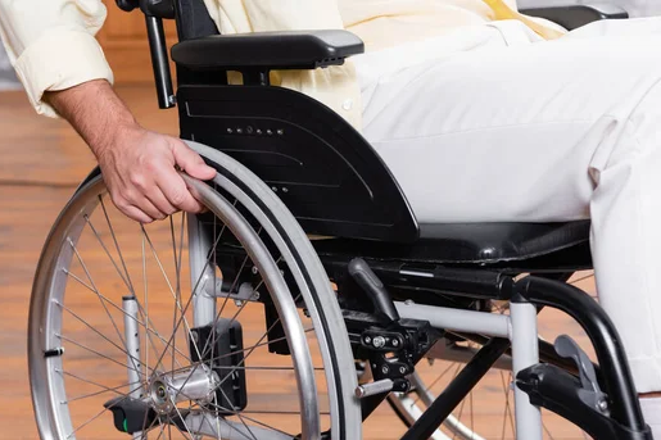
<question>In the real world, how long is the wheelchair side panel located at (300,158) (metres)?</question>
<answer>0.32</answer>
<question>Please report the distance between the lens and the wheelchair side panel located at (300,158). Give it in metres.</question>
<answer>2.02</answer>
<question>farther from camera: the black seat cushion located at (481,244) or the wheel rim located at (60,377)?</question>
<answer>wheel rim</answer>
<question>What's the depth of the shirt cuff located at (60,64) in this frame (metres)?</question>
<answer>2.18</answer>
